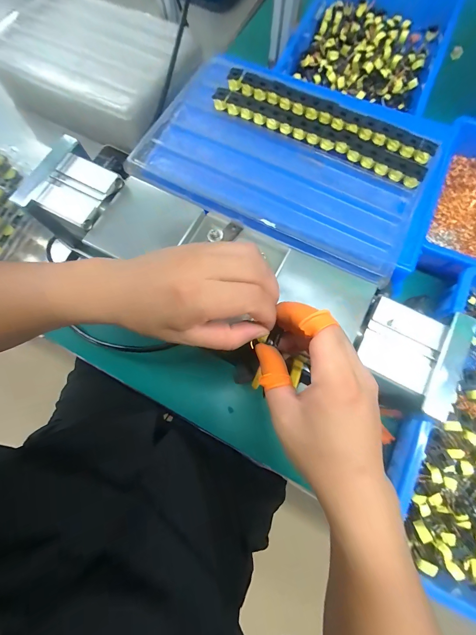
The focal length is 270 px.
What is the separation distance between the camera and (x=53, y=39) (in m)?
0.463

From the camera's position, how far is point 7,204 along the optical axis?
421 millimetres

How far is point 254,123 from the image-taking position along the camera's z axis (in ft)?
1.114

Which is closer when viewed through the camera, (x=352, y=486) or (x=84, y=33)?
(x=352, y=486)

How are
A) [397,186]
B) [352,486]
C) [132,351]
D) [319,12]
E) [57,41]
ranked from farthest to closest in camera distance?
[319,12] → [57,41] → [132,351] → [397,186] → [352,486]

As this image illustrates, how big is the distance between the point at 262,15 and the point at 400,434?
2.649 feet

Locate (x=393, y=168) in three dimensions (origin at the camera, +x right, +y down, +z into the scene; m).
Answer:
(0.175, -0.168, 0.307)

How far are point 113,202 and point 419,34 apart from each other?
667 millimetres

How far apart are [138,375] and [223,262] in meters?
0.271

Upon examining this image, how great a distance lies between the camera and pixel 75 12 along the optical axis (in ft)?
1.568

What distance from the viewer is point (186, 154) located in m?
0.337

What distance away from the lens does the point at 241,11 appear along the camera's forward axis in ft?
2.061

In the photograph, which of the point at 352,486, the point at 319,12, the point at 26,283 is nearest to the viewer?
the point at 352,486

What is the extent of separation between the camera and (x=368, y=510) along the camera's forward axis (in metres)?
0.170

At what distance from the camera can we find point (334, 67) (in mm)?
487

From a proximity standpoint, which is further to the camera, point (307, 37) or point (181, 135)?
point (307, 37)

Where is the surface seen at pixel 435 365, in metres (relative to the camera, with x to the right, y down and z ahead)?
(0.174, 0.042, 0.241)

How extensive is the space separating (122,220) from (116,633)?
1.139 feet

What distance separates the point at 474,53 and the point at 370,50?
0.233 meters

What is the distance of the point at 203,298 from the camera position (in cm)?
17.1

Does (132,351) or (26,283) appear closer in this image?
(26,283)

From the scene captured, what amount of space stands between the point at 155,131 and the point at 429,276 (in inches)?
17.03

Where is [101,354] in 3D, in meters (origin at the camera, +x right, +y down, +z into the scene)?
(-0.193, 0.053, 0.386)
